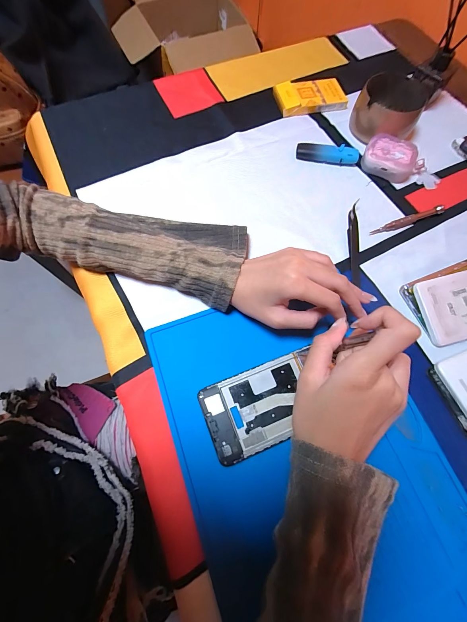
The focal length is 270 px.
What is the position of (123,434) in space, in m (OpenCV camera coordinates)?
(-0.149, 0.167, 0.370)

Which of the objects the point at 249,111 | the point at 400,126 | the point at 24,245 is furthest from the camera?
the point at 249,111

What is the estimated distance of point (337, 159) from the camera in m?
0.376

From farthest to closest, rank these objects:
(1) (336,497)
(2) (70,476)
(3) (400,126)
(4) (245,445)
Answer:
(3) (400,126)
(2) (70,476)
(4) (245,445)
(1) (336,497)

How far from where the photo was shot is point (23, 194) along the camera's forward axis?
0.273 meters

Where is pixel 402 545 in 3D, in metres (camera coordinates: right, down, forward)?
(0.142, 0.197, 0.230)

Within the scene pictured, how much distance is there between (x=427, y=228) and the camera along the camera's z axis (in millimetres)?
349

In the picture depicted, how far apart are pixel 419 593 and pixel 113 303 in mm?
372

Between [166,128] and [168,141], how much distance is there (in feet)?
0.104

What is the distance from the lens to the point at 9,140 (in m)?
0.670

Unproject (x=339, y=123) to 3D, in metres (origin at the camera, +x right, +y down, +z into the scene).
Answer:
(0.161, -0.285, 0.415)

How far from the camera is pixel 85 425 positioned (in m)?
0.388

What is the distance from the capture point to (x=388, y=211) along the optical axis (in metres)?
0.356

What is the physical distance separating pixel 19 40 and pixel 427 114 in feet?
2.917

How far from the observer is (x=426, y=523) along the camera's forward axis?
0.766 ft

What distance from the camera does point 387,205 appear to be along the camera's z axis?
14.17 inches

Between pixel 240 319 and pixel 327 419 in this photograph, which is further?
pixel 240 319

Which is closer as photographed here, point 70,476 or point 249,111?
point 70,476

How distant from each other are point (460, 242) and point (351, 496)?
12.85 inches

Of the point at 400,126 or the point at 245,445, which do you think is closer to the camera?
the point at 245,445

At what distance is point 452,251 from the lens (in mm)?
333

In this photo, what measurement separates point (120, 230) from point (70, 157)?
0.180 m

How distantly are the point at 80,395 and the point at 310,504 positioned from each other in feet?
1.189
